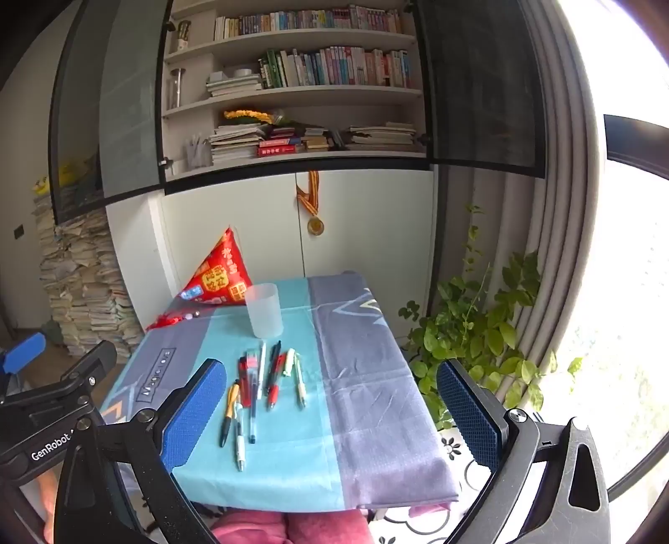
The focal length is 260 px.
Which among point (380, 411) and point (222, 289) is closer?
point (380, 411)

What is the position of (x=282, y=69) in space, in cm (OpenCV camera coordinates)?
(-20.1, -86.8, 75.1)

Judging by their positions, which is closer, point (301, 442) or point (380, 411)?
point (301, 442)

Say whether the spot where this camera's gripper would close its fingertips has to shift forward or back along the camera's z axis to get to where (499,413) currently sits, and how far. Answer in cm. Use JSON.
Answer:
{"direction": "back", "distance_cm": 6.6}

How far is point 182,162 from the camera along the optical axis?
0.80 meters

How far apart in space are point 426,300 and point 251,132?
1022 millimetres

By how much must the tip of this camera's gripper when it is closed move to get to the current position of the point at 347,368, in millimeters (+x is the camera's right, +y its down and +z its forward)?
(26, 108, 303)

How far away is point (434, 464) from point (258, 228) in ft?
2.84

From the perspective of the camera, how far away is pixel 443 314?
65.4 centimetres

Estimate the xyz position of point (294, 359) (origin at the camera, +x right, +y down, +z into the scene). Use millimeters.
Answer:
(-68, 134, 454)

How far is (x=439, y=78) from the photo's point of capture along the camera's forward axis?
0.68 metres

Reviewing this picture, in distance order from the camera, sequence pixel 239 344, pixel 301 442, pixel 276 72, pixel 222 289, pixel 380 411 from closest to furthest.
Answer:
pixel 301 442 → pixel 380 411 → pixel 239 344 → pixel 222 289 → pixel 276 72

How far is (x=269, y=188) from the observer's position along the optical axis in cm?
83.2

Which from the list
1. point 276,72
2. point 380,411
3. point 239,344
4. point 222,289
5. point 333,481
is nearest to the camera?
point 333,481

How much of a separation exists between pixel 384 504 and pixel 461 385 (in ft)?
1.01

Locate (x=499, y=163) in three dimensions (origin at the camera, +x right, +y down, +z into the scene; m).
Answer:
(0.455, -0.333, 0.534)

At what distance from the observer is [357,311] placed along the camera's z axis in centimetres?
59.1

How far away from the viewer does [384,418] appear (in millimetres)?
333

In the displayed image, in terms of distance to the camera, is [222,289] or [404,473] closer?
[404,473]

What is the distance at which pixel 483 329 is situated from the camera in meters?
0.63

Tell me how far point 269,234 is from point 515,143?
847 millimetres

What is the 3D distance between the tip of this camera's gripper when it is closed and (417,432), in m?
0.27

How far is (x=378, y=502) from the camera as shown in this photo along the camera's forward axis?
252mm

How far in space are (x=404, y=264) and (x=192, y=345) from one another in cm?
83.9

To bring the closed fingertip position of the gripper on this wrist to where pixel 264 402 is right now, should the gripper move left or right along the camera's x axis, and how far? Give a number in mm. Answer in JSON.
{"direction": "left", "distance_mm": 108}

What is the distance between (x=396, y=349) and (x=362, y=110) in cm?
107.7

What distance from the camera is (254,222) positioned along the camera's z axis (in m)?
0.88
